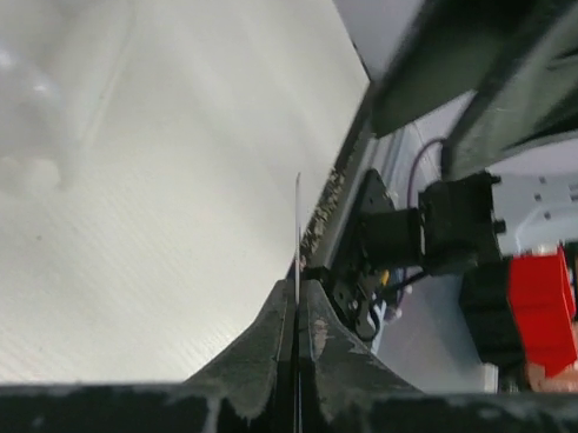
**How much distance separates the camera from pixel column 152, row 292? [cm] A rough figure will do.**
31 centimeters

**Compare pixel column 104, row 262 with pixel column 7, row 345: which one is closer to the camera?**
pixel column 7, row 345

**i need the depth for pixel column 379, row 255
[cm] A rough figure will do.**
51 centimeters

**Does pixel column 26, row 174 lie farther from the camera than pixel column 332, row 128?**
no

